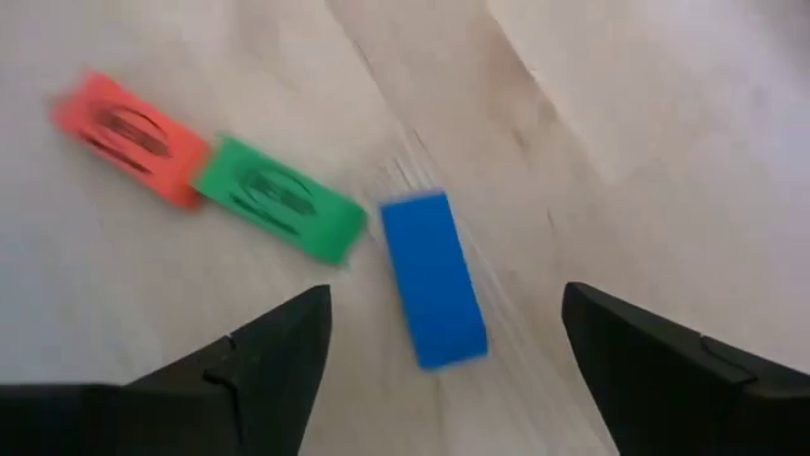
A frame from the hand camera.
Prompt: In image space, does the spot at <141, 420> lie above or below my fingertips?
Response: Below.

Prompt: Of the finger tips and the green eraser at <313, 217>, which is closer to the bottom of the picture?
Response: The finger tips.

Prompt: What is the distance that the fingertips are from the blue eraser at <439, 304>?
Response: 1.0 centimetres.

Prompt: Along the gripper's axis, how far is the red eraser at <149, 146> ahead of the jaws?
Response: 2.6 centimetres.

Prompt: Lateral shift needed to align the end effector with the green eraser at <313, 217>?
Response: Left by 3.9 centimetres.

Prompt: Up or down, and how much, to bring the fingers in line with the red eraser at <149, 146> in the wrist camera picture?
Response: Up by 3.6 centimetres.

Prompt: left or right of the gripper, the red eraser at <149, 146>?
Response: Left.

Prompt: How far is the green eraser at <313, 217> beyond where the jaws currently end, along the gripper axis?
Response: 1.9 centimetres.

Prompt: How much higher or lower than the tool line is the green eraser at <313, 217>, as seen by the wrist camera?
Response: Up by 1.7 centimetres.

